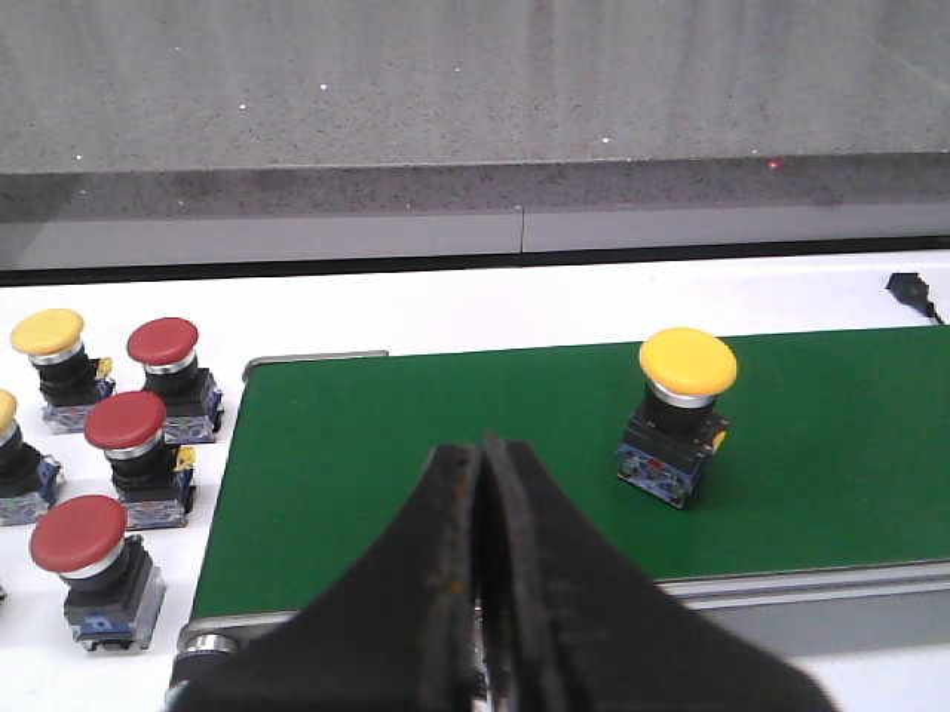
Q1. In this frame rotated by 180 degrees, is the red button located at x=80, y=530 to the left or right of the yellow button located at x=685, y=359?
A1. right

Q2. If a box is put right beside the red button located at x=80, y=530 on its left-hand side in the picture, is it horizontally closer to the yellow button located at x=685, y=359 than the red button located at x=80, y=530 is?
A2. no

Q3. With image rows numbered from the top starting at zero, is the row number of the yellow button located at x=685, y=359 smaller than that of the red button located at x=80, y=530?
A3. yes

